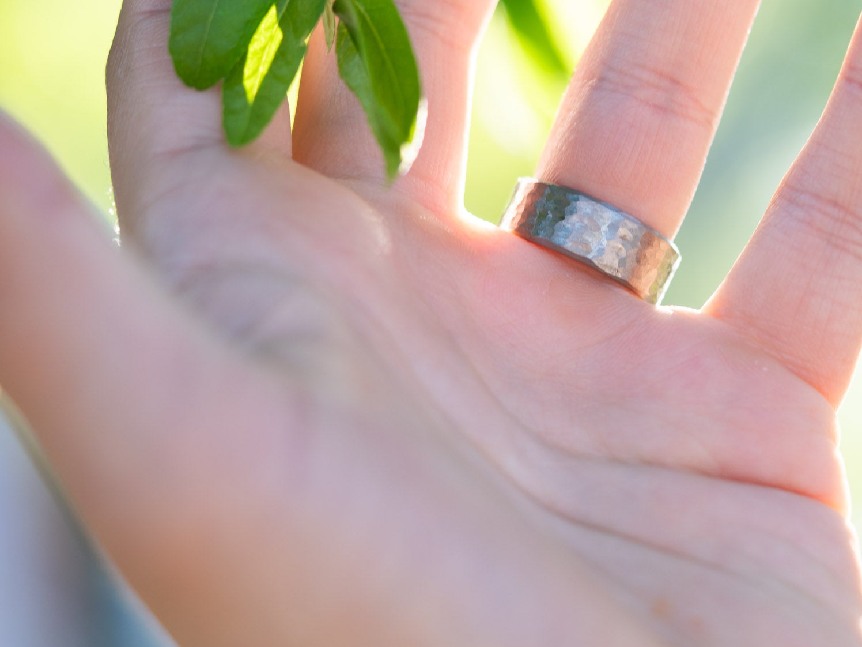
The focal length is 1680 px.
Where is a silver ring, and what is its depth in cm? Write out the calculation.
Pixel: (592, 234)
Endpoints: (511, 195), (670, 274)
Size in the image = sqrt((670 - 511)^2 + (274 - 195)^2) = 178 px
True size: about 2.4 cm
Depth = focal length * true size / size in the image = 1680 * 2.4 / 178 = 22.7 cm
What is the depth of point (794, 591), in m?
0.195
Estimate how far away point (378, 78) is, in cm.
17.4
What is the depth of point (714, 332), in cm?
22.5
